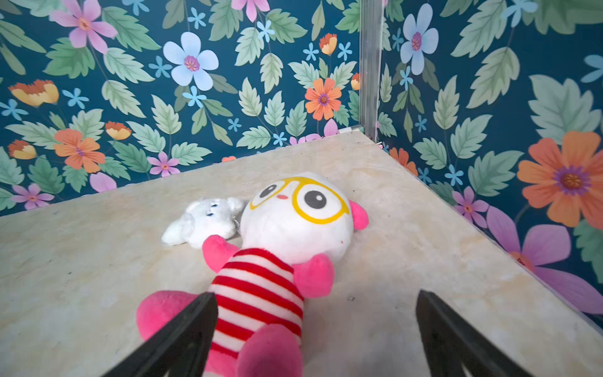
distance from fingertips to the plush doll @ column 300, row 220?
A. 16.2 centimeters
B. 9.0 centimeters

B

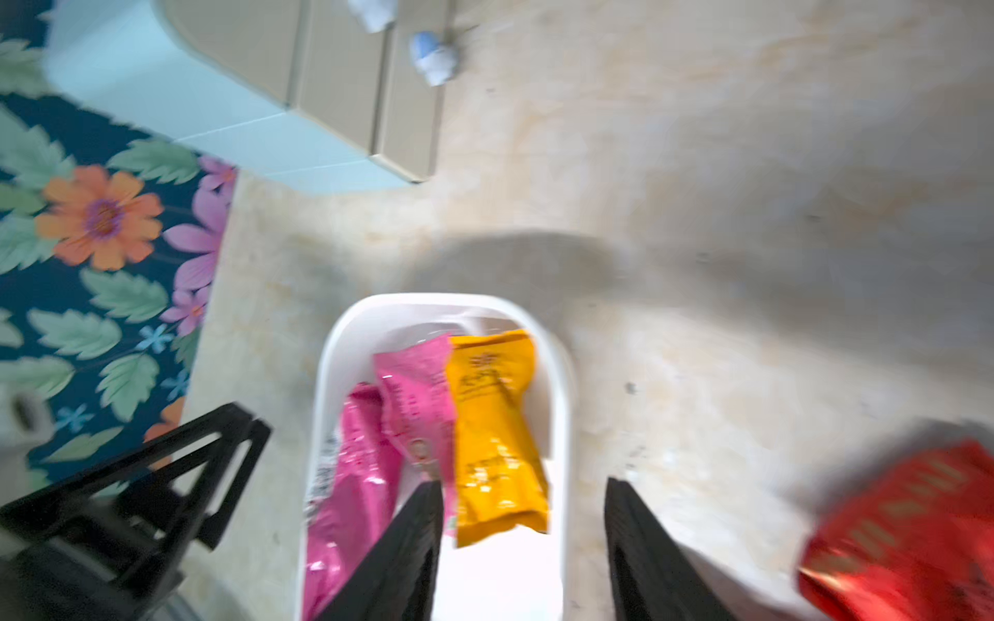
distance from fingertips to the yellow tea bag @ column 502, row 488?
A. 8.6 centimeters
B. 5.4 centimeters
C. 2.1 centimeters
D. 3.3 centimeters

A

